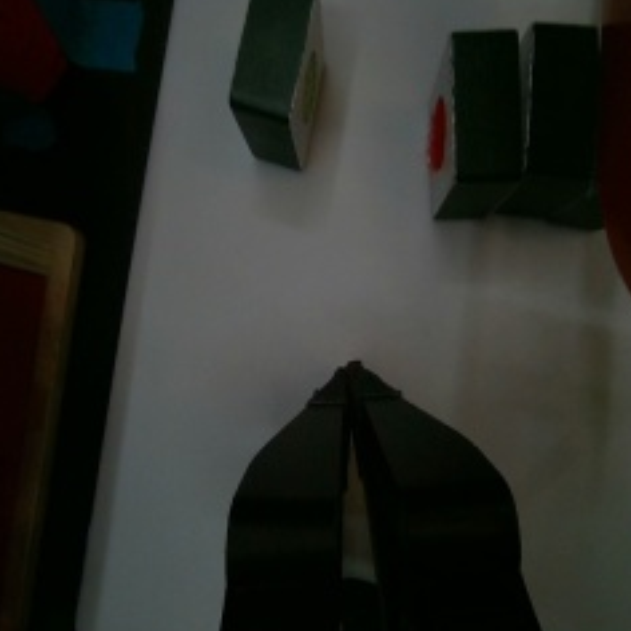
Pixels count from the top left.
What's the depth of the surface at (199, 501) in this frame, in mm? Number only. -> 172
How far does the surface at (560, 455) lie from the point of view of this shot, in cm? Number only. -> 16.1
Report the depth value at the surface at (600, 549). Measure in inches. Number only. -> 6.2
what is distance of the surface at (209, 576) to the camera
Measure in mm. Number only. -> 170
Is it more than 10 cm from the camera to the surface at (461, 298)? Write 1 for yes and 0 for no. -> 1
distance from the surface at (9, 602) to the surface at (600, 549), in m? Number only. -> 0.229
